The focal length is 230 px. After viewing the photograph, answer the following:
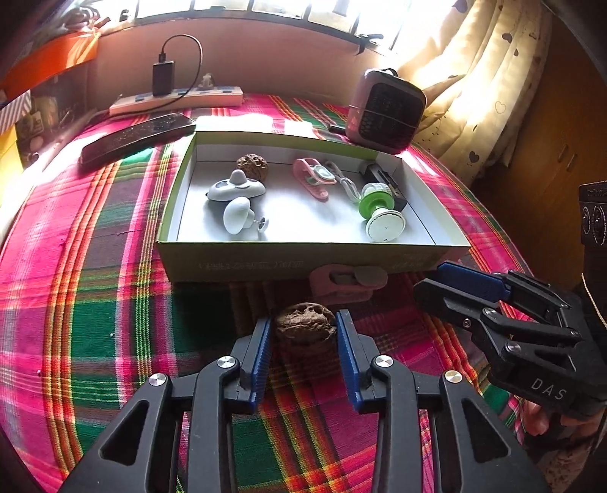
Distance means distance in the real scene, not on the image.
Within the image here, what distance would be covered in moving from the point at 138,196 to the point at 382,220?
20.9cm

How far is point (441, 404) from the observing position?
0.189ft

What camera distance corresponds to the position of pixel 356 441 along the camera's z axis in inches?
3.76

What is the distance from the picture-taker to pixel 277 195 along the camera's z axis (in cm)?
19.8

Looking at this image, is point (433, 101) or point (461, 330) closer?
point (461, 330)

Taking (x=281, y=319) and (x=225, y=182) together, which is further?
(x=225, y=182)

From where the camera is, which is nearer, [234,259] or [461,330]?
[234,259]

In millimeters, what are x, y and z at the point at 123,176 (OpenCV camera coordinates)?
(-181, -82, 173)

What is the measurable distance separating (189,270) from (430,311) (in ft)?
0.452

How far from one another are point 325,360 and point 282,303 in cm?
4.3

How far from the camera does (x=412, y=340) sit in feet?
0.474

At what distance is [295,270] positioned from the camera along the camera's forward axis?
138mm

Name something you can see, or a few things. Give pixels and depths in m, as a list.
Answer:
- brown walnut (305, 322): 0.105 m
- green-walled box (304, 260): 0.131 m
- green-and-white holder (379, 212): 0.171 m
- small heater (385, 110): 0.282 m
- pink clip (347, 283): 0.136 m

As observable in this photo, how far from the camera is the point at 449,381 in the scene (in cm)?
6.1

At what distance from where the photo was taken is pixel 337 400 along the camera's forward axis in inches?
4.32

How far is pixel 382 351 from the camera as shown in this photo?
0.135 meters

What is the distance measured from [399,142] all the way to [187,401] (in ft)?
1.312

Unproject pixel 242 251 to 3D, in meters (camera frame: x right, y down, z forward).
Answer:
(-0.030, -0.003, 0.115)
